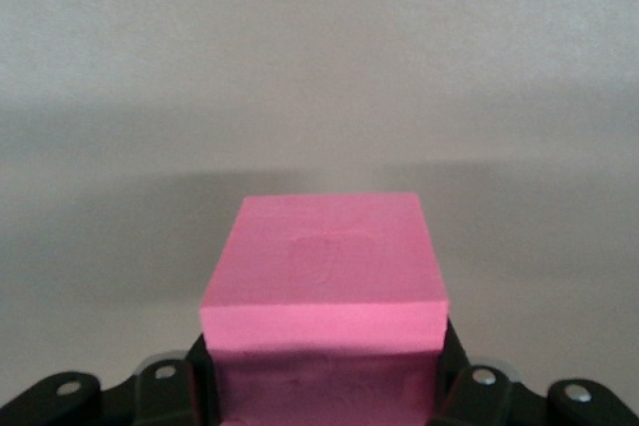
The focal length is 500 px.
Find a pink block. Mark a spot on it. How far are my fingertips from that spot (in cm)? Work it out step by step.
Where the fingertips would meet: at (333, 342), depth: about 16.4 cm
Pink block: at (325, 310), depth: about 11.7 cm
Forward = object depth - fingertip depth = 11.7 - 16.4 = -4.7 cm
Right of the fingertips: about 0.1 cm
Down from the fingertips: about -2.6 cm
Straight-line distance = sqrt(forward^2 + right^2 + down^2) = sqrt((-4.7)^2 + 0.1^2 + (-2.6)^2) = 5.4 cm
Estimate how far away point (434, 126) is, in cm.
29.8
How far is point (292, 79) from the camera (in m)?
0.288
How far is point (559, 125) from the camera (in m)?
0.303
